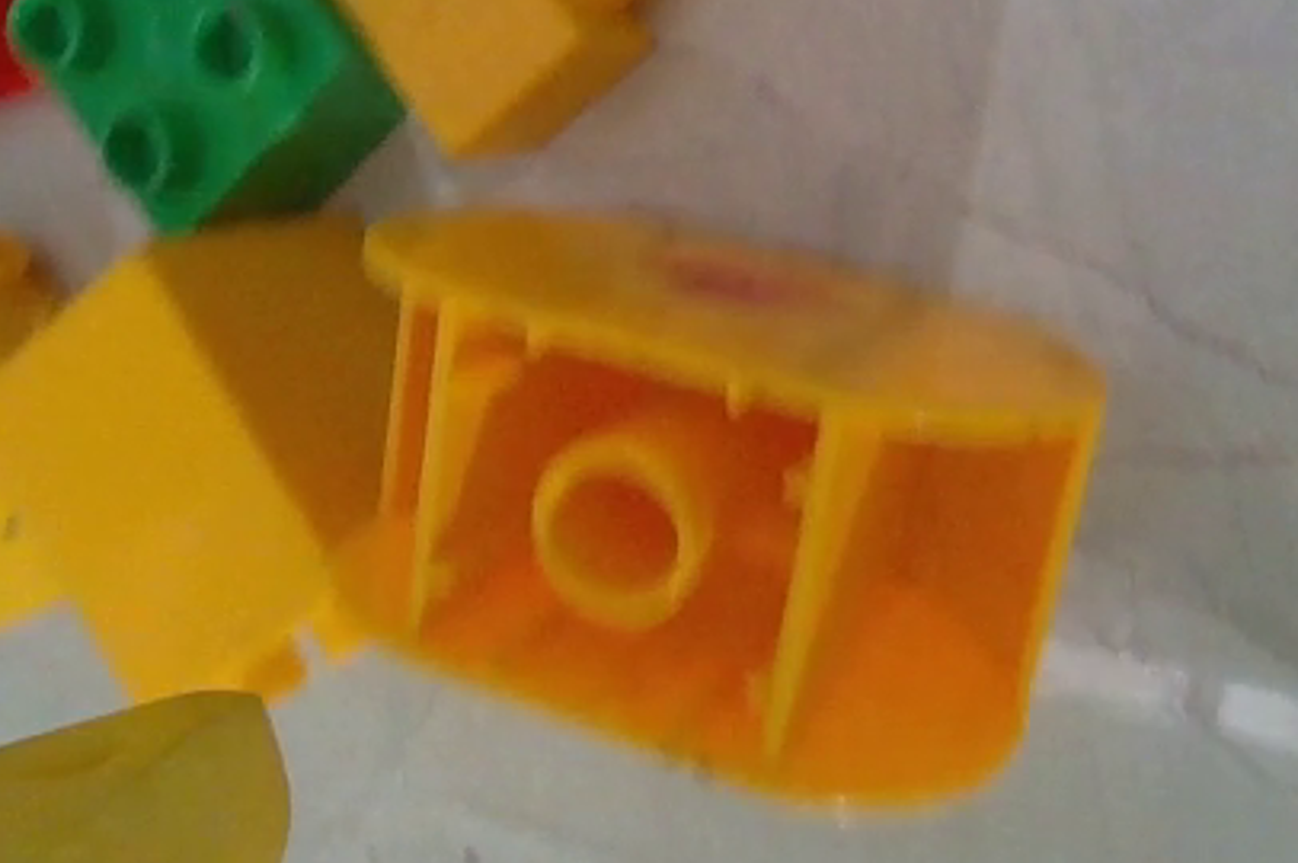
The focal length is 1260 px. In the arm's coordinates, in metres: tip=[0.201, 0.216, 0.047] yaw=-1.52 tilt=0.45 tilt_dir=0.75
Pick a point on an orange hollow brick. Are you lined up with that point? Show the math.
Orange hollow brick: pixel (730, 532)
Going straight down, the gripper lands at: (839, 737)
Offset right in the picture ≈ -0.009 m
Offset up in the picture ≈ 0.014 m
Picture right, in the arm's axes = (cos(yaw), sin(yaw)) = (cos(-1.52), sin(-1.52)) = (0.051, -0.999)
Picture up, in the arm's axes = (-sin(yaw), cos(yaw)) = (0.999, 0.051)
Move = offset right * picture right + offset up * picture up = -0.009 * (0.051, -0.999) + 0.014 * (0.999, 0.051) = (0.014, 0.010) m
Goal = tip + move = (0.201, 0.216) + (0.014, 0.010) = (0.215, 0.226) m
Distance to move = sqrt(0.014^2 + 0.010^2) = 0.017 m
Lined up (within 0.02 m)? 0.017 < 0.02, so yes
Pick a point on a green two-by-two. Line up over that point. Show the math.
Green two-by-two: pixel (203, 52)
Going straight down, the gripper lands at: (839, 737)
Offset right in the picture ≈ -0.067 m
Offset up in the picture ≈ 0.054 m
Picture right, in the arm's axes = (cos(yaw), sin(yaw)) = (cos(-1.52), sin(-1.52)) = (0.051, -0.999)
Picture up, in the arm's axes = (-sin(yaw), cos(yaw)) = (0.999, 0.051)
Move = offset right * picture right + offset up * picture up = -0.067 * (0.051, -0.999) + 0.054 * (0.999, 0.051) = (0.051, 0.070) m
Goal = tip + move = (0.201, 0.216) + (0.051, 0.070) = (0.252, 0.286) m
Distance to move = sqrt(0.051^2 + 0.070^2) = 0.087 m
Lined up already (within 0.02 m)? 0.087 >= 0.02, so no
